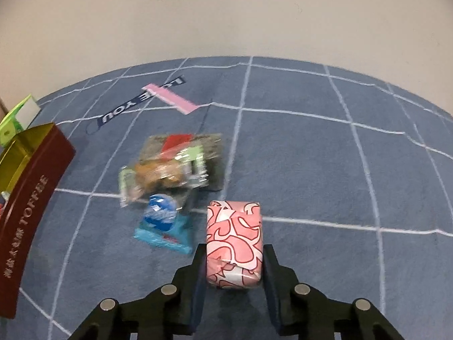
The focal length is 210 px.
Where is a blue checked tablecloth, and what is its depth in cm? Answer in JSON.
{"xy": [336, 178], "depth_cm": 15.8}
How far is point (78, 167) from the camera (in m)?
0.185
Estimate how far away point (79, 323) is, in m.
0.101
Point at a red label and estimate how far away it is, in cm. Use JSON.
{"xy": [179, 141], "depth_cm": 13.9}
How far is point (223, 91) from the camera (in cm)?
23.2
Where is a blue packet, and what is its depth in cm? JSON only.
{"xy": [165, 225], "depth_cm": 12.3}
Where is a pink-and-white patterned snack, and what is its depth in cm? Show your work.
Pixel: (234, 238)
Edges: (206, 244), (262, 245)
Apparent size = √((262 - 206)² + (245 - 244)²) = 56 px
Real size ≈ 3.0 cm
Distance = focal length × real size / apparent size = 210 × 3.0 / 56 = 11.2 cm
